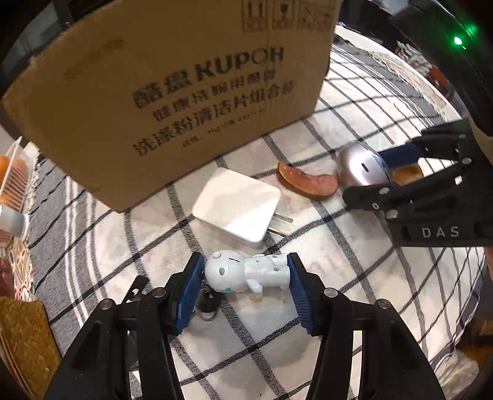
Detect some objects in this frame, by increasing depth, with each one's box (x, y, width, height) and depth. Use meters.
1. black keychain: [196, 284, 25, 37], 0.118 m
2. white power adapter: [192, 168, 89, 78], 0.131 m
3. brown curved object: [277, 162, 61, 38], 0.149 m

